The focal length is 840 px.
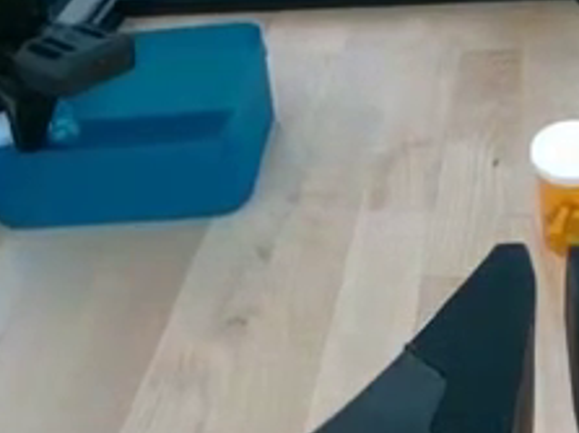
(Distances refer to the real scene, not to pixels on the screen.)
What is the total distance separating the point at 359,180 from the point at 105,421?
0.199 m

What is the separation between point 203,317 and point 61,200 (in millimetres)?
130

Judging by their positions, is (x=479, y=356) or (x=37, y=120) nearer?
(x=479, y=356)

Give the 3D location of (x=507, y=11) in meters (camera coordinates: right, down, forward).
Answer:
(0.170, -0.160, 0.631)

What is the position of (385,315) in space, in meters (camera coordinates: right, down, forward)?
(0.053, 0.053, 0.459)

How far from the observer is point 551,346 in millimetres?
416

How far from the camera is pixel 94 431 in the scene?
459 mm

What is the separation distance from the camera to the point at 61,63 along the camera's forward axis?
478mm

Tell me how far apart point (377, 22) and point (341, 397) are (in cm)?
33.7

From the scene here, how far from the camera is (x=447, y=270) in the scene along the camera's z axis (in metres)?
0.468

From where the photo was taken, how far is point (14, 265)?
562mm

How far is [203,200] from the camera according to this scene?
539 mm

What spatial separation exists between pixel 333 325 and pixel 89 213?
186mm

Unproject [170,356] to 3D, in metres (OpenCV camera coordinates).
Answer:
(-0.060, 0.073, 0.479)

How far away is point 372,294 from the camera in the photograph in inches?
18.55

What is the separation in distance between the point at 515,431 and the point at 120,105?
0.590 m

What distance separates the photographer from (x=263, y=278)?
50.1 centimetres

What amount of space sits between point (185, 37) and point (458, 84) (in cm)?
18.9

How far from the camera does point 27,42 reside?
0.503m
